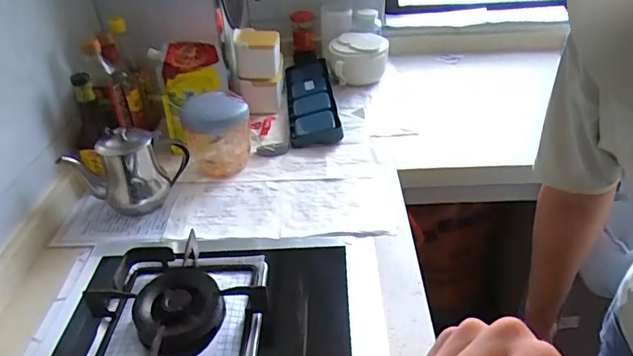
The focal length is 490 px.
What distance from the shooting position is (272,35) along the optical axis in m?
1.001

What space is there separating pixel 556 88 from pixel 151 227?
0.627 metres

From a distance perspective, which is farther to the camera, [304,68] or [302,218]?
[304,68]

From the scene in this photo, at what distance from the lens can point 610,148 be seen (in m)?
0.479

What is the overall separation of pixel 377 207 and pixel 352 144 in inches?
7.86

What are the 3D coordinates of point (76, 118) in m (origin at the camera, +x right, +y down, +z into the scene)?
(-0.423, -0.106, 0.859)

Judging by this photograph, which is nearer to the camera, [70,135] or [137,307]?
[137,307]

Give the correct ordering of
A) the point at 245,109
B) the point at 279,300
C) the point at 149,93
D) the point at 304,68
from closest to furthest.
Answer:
the point at 279,300
the point at 245,109
the point at 149,93
the point at 304,68

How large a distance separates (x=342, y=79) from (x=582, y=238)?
2.206 feet

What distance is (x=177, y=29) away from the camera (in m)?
0.990

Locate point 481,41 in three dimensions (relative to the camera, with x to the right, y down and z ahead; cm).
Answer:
(46.4, -38.3, 136.8)

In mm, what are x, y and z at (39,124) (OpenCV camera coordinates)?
(-441, -85, 774)

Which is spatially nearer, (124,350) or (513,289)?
(124,350)

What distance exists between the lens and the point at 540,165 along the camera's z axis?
0.587m

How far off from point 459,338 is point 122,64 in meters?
0.923

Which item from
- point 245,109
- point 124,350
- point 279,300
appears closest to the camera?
point 124,350

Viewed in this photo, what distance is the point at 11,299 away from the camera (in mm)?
666

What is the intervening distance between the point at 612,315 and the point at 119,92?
2.811 ft

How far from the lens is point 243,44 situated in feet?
3.233

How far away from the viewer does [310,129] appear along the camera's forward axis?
101.7 cm

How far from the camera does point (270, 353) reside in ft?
2.126

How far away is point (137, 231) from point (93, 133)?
20.8 cm

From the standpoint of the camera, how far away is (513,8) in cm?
135.9
